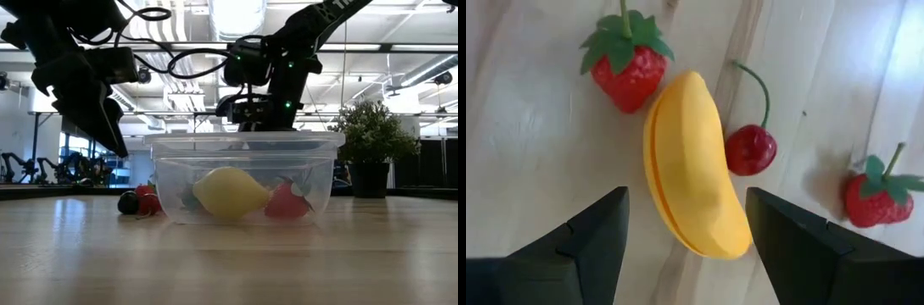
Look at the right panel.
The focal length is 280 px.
Query: How far in front of the tool tip does the red cherry seen at x=751, y=148 sit along the tool axis, ignoring sideways offset? Answer in cm.
Result: 2.8cm
Query: With depth held fixed, what translation aligns the gripper with the strawberry seen at x=625, y=62? Answer in cm.
Result: left: 2.6cm / up: 5.1cm
Query: Tell me if the red cherry seen at x=751, y=148 is further right than the fingers.
Result: yes
Query: Given the wrist camera frame, should the end effector be moved up or down to point directly at the red cherry seen at x=751, y=148?
Result: up
